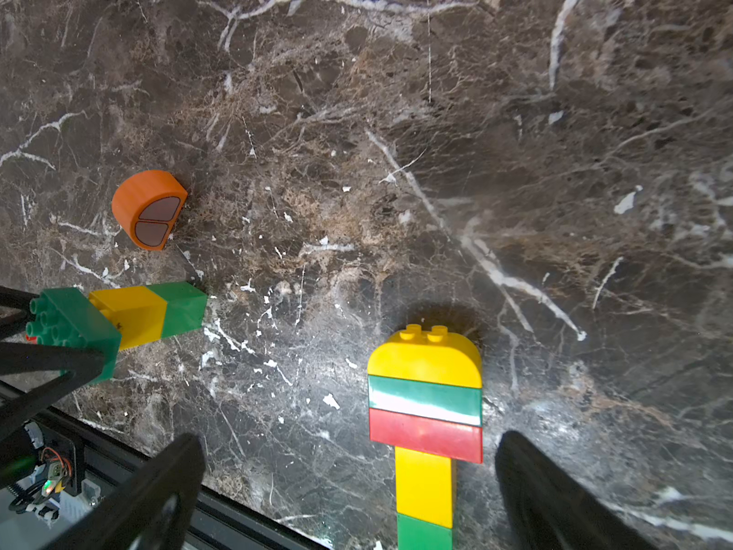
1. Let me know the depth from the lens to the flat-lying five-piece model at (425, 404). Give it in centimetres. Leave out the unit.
17.4
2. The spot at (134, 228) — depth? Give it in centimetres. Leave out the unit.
25.2
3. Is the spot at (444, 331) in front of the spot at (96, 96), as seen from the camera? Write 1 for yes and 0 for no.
1
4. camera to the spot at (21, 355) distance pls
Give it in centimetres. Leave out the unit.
13.9
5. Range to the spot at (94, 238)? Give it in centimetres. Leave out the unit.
32.8
